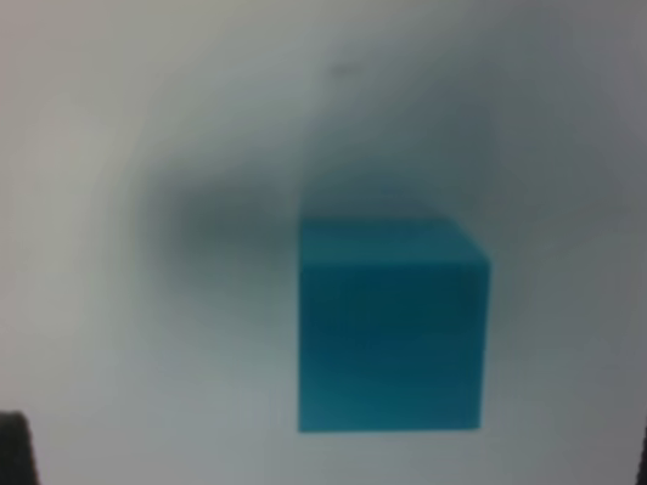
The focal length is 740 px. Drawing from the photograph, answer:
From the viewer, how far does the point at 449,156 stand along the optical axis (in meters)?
0.203

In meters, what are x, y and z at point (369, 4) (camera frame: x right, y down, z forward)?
(0.012, -0.061, 0.193)

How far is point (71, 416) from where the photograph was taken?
0.210 metres

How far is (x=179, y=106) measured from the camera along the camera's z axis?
0.195 m

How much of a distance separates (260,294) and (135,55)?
0.072 m

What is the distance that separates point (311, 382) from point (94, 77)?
0.318 feet

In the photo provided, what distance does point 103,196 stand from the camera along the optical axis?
0.650ft

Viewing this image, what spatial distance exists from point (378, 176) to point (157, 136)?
60 millimetres

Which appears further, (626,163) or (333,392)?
(626,163)

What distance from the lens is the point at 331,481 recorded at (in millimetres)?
220

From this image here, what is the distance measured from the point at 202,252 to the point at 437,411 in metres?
0.077

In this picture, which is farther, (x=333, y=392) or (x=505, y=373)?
(x=505, y=373)

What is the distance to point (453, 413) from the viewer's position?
0.557ft

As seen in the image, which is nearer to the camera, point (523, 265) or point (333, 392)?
point (333, 392)

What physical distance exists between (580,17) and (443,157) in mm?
50

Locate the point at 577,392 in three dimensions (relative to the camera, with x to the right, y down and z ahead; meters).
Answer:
(0.074, 0.044, 0.218)

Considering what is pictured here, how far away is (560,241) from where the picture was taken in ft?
0.686

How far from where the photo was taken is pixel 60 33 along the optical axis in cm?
18.9

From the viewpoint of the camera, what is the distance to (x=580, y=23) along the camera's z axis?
7.78 inches

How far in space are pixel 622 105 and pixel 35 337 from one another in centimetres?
17.2

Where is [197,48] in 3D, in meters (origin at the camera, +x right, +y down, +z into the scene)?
(-0.033, -0.050, 0.192)
